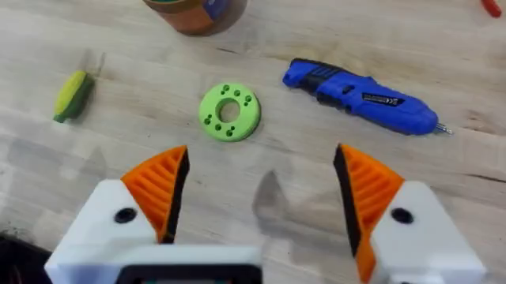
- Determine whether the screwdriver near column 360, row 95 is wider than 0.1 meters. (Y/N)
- N
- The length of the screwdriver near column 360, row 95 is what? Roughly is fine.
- I make the screwdriver near column 360, row 95 about 0.23 meters.
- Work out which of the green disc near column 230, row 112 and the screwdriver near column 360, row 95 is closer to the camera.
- Looks like the screwdriver.
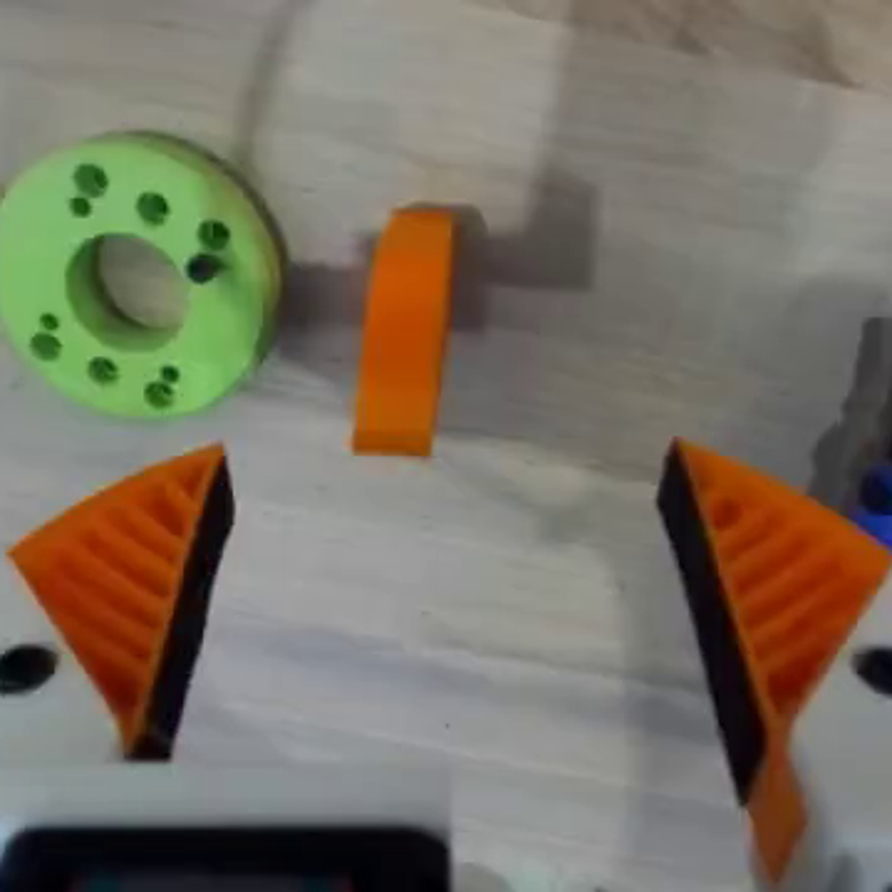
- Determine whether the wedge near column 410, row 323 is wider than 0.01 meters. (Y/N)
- Y
